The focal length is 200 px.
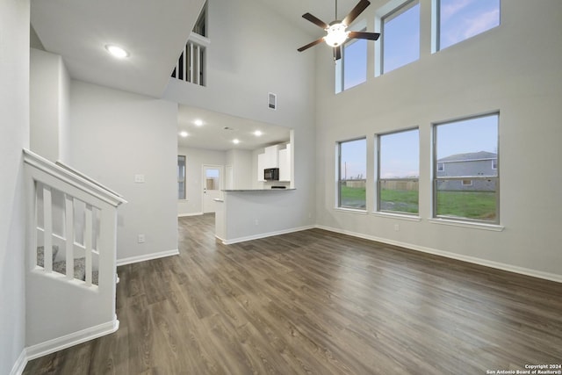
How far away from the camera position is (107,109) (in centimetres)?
296

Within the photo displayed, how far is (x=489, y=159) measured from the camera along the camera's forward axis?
3.20 meters

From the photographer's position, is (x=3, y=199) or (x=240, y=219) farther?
(x=240, y=219)

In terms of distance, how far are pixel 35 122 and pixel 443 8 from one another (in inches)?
249

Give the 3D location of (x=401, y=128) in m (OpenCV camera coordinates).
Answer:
(2.42, -1.18, 4.10)

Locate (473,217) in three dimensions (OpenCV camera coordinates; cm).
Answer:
(317, 49, 337)

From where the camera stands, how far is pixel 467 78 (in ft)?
10.9

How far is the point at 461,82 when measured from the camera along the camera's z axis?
3371mm

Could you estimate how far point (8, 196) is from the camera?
119cm

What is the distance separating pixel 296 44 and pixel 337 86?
1538mm

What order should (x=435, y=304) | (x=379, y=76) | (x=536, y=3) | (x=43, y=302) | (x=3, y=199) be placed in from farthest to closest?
(x=379, y=76), (x=536, y=3), (x=435, y=304), (x=43, y=302), (x=3, y=199)

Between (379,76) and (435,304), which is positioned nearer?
(435,304)

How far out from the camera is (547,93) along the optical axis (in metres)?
2.69

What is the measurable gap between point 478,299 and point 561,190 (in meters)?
1.92

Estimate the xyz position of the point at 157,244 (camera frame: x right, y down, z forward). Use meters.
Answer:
(-2.01, 0.93, 3.34)

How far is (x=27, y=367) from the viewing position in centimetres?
135

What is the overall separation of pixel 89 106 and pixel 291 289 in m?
3.65

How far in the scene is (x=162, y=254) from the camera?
3373 mm

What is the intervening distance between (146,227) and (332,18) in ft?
20.5

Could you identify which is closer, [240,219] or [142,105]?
[142,105]

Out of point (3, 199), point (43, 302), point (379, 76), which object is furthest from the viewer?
point (379, 76)

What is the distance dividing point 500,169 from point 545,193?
538mm

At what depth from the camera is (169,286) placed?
7.98ft
